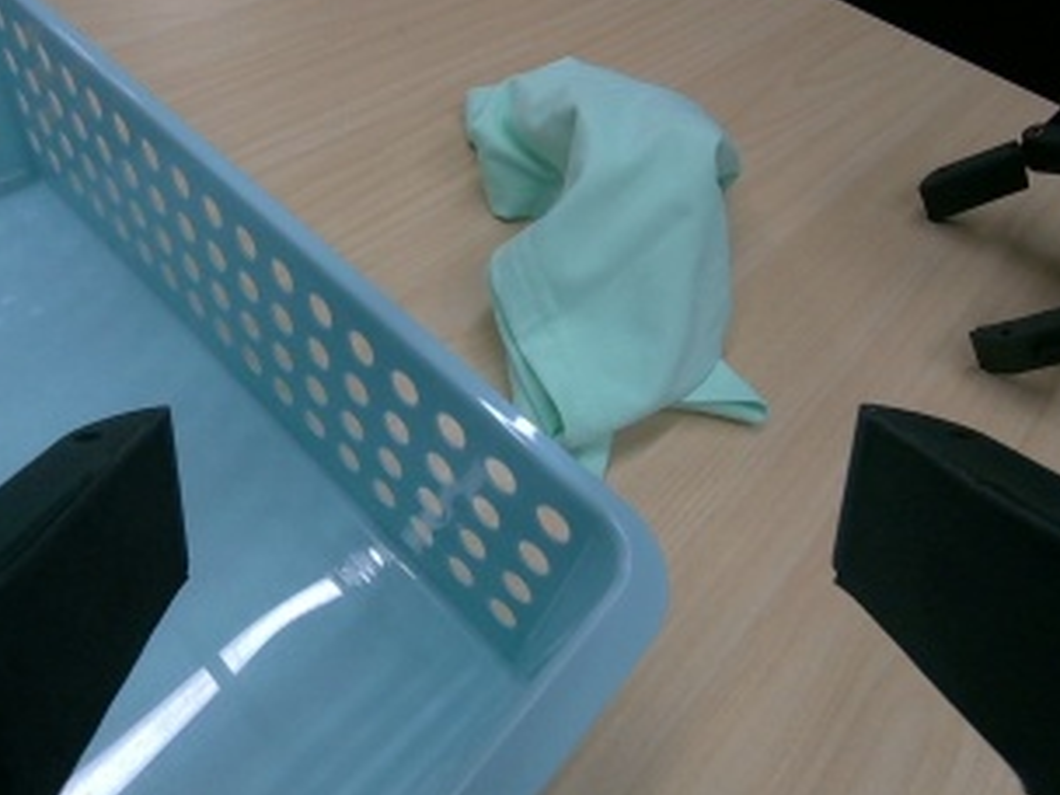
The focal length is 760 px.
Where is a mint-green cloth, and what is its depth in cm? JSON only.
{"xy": [604, 158], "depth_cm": 25.2}
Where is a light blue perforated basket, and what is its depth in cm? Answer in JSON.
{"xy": [5, 266], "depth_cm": 26.8}
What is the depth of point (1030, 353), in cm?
28.3
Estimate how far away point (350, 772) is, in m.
0.186
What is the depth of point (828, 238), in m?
0.343
